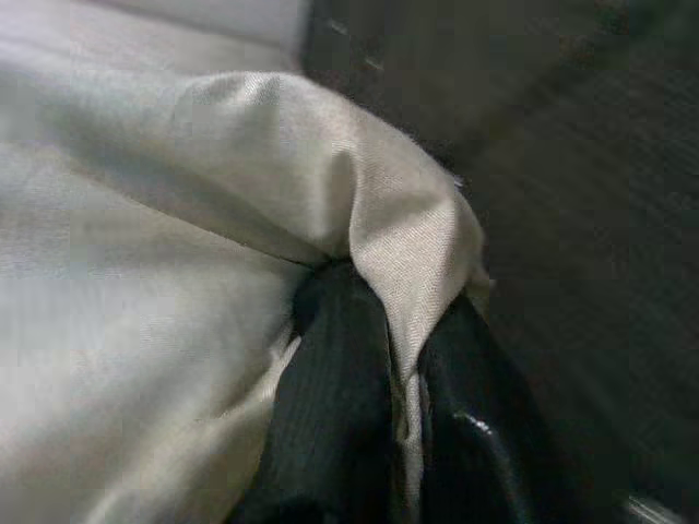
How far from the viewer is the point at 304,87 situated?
0.079 meters

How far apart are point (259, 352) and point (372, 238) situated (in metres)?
0.029

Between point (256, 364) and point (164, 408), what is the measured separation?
0.016 m

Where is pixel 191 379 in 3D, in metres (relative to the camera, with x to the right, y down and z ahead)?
(-0.025, 0.020, 0.072)

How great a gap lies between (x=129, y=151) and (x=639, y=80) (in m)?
0.206

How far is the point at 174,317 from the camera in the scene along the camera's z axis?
7.9 cm

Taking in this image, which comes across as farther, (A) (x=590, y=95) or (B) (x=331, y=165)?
(A) (x=590, y=95)

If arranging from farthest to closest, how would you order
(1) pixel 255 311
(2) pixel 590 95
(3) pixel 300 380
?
1. (2) pixel 590 95
2. (1) pixel 255 311
3. (3) pixel 300 380

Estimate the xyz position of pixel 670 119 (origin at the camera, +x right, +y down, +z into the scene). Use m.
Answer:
(0.129, -0.055, 0.177)

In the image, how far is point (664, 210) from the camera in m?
0.175

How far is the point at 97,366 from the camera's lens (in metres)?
0.070

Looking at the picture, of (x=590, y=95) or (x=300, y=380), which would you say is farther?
(x=590, y=95)

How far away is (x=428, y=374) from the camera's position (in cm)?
6.3

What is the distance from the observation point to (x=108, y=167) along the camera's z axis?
8.4 centimetres

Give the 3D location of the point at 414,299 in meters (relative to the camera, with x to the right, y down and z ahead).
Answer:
(0.010, 0.007, 0.069)

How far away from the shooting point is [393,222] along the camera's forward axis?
7.5cm

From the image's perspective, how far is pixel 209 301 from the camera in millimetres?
84

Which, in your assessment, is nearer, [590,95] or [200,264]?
[200,264]

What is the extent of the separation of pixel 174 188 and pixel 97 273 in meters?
0.021

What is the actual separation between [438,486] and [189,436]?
36mm

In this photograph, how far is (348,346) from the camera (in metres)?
0.063

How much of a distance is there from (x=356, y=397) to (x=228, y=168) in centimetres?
4.9

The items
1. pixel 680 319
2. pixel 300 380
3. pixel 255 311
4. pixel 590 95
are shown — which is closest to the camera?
pixel 300 380
